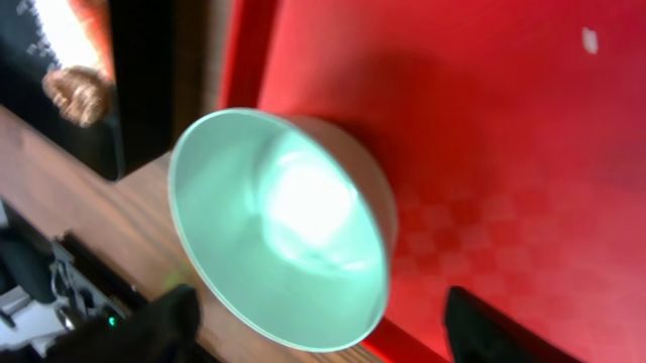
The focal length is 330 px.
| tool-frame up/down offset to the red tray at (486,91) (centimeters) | 5.1 up |
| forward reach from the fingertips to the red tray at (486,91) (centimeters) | 5.6 |
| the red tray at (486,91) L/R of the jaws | right |
